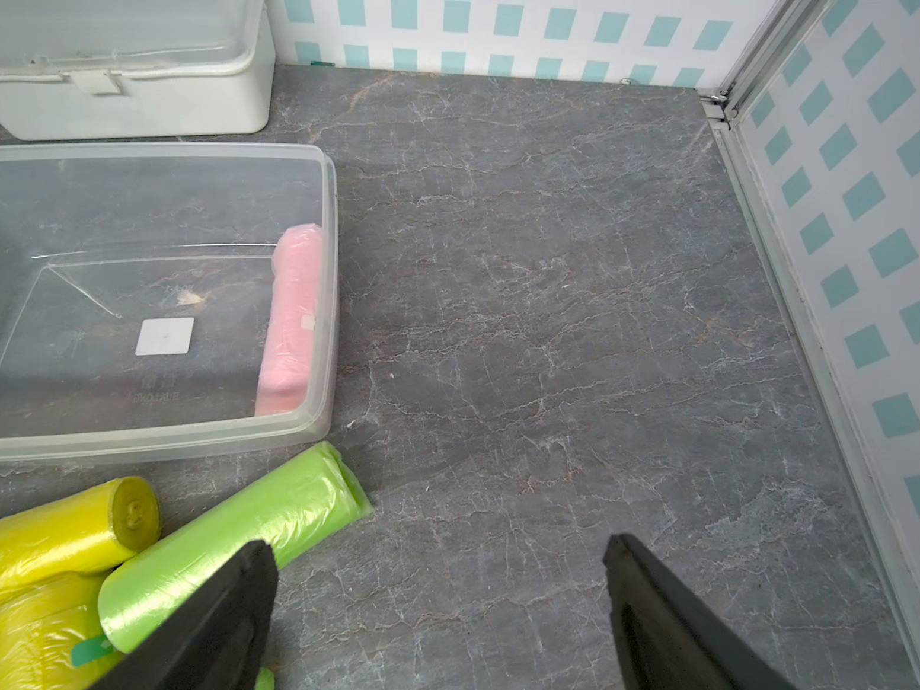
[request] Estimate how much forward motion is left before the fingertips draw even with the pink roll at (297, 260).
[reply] 23.1 centimetres.
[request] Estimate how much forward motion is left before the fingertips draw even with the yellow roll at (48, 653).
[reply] 5.2 centimetres.
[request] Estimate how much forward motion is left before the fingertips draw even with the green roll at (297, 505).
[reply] 11.3 centimetres.
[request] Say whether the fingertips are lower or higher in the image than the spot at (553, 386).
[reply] Lower.
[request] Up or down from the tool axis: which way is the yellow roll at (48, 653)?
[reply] Down.
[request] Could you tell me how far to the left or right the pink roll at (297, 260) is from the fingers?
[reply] 10.8 centimetres left.
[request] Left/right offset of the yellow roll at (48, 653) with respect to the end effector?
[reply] 19.9 centimetres left.
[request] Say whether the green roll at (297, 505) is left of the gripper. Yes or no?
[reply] Yes.
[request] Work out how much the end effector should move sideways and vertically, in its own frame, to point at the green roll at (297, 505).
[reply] 8.7 centimetres left, 10.2 centimetres down.
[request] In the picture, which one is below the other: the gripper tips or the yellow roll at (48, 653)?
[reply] The yellow roll at (48, 653).
